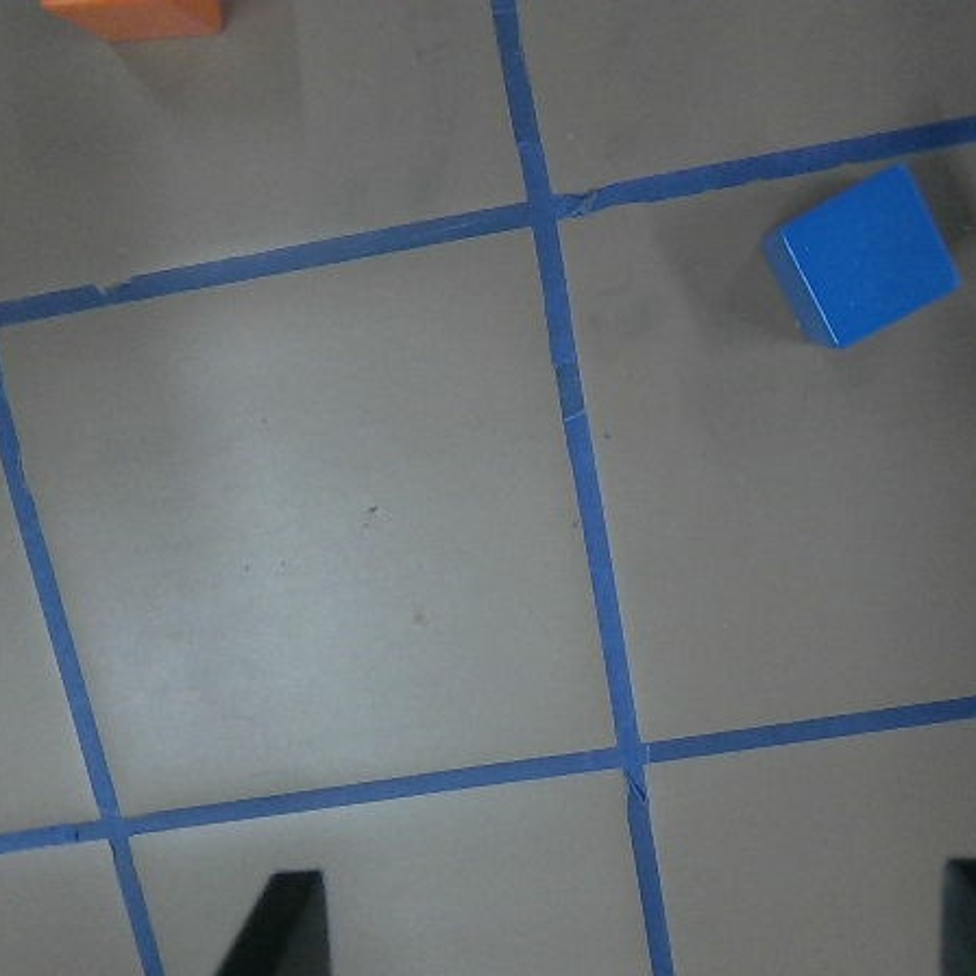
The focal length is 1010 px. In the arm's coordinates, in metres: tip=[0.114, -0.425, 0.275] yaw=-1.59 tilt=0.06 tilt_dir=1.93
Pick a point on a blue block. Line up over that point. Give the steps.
Blue block: pixel (861, 260)
Spot straight below the gripper: (619, 568)
Offset right in the picture ≈ 0.088 m
Offset up in the picture ≈ 0.121 m
Picture right, in the arm's axes = (cos(yaw), sin(yaw)) = (cos(-1.59), sin(-1.59)) = (-0.019, -1.000)
Picture up, in the arm's axes = (-sin(yaw), cos(yaw)) = (1.000, -0.019)
Move = offset right × picture right + offset up × picture up = 0.088 × (-0.019, -1.000) + 0.121 × (1.000, -0.019) = (0.119, -0.090) m
New position = tip + move = (0.114, -0.425) + (0.119, -0.090) = (0.233, -0.515) m
Length of the move = √(0.119² + (-0.090)²) = 0.149 m
Already lined up (within 0.02 m)? 0.149 ≥ 0.02, so no
